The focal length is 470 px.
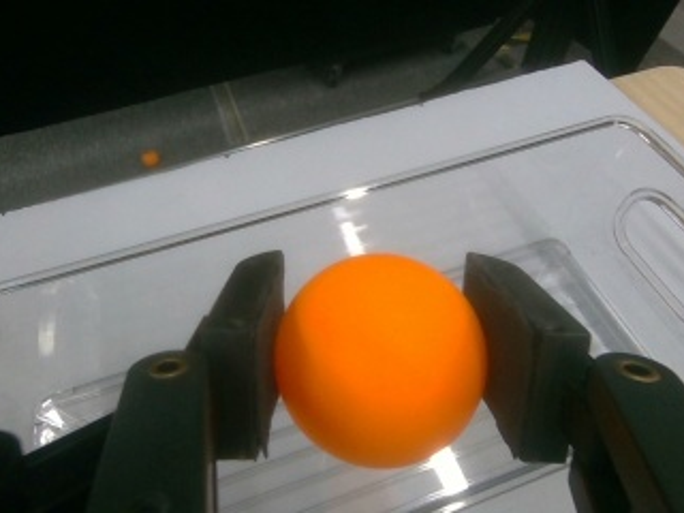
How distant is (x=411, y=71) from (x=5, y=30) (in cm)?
101.2

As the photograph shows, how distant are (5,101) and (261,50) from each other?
1.938 ft

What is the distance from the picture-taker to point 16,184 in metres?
1.125

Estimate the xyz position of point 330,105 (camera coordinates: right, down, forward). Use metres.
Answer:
(-0.033, -0.424, 1.306)

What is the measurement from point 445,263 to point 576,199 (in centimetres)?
6.2

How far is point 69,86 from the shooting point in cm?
104.1

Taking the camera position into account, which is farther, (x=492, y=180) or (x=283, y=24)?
(x=283, y=24)

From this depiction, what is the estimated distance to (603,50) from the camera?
3.816 ft

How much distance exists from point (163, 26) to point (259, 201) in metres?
0.952

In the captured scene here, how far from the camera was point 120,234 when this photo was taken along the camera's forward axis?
0.783ft

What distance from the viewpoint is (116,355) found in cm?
19.6

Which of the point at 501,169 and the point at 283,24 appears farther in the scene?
the point at 283,24

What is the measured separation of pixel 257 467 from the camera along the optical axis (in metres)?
0.173

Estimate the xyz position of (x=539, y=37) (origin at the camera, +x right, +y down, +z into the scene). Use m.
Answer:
(0.532, -0.590, 1.256)

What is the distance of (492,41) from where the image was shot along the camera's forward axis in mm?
1246

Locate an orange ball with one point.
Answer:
(377, 358)

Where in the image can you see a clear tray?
[625, 169]

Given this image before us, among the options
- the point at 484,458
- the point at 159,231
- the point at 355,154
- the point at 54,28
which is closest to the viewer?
the point at 484,458

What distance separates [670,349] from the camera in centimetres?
20.1
